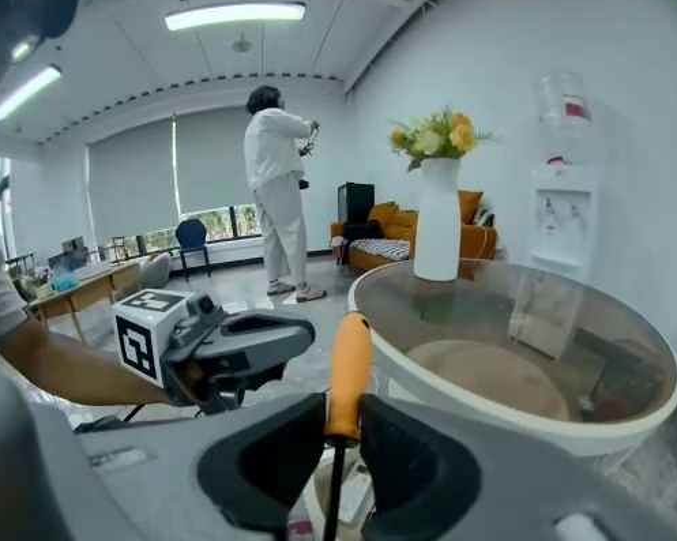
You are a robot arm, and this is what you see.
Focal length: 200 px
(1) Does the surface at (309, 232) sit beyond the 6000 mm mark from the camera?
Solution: No
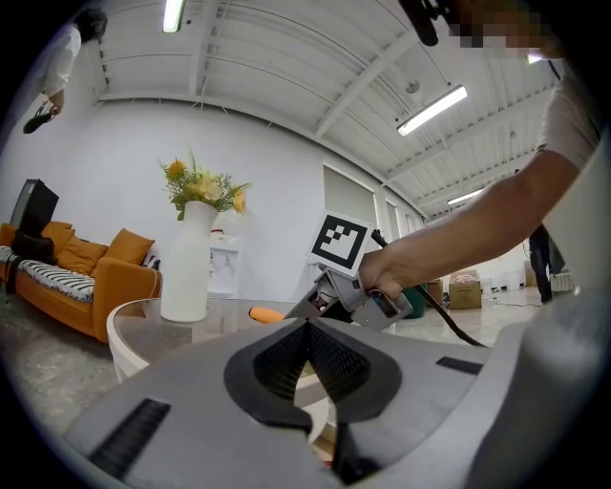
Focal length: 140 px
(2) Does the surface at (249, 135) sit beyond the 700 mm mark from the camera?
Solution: Yes
